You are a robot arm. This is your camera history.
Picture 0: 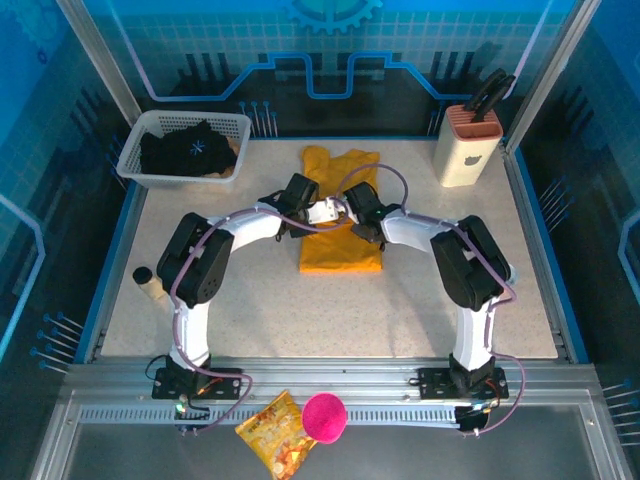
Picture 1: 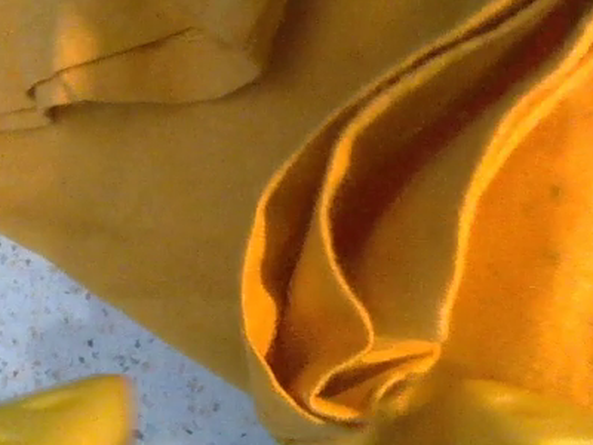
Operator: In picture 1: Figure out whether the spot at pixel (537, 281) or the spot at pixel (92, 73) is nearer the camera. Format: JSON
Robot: {"value": "spot at pixel (537, 281)"}
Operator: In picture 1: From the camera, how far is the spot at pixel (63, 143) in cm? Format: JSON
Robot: {"value_cm": 14.9}
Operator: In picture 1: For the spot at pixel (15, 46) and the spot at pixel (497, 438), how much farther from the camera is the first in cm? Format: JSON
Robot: {"value_cm": 6.4}
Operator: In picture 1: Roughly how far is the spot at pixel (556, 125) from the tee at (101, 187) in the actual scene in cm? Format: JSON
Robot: {"value_cm": 10.5}
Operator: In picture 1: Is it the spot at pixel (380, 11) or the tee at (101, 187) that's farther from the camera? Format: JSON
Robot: {"value": "tee at (101, 187)"}
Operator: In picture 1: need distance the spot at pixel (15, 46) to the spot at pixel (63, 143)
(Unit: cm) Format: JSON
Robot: {"value_cm": 2.7}
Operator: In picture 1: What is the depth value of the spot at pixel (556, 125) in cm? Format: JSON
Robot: {"value_cm": 9.1}
